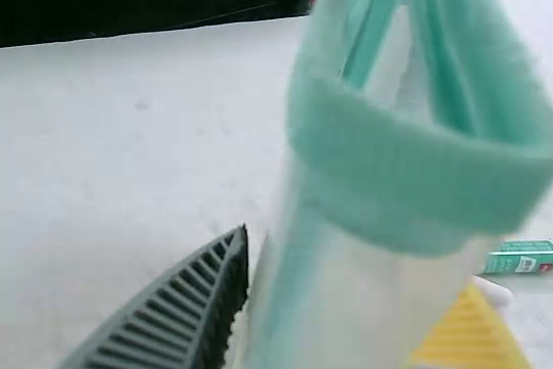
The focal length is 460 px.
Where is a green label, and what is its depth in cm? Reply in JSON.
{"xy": [517, 257], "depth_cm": 29.0}
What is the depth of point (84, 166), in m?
0.349
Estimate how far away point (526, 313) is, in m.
0.280
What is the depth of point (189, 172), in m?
0.350
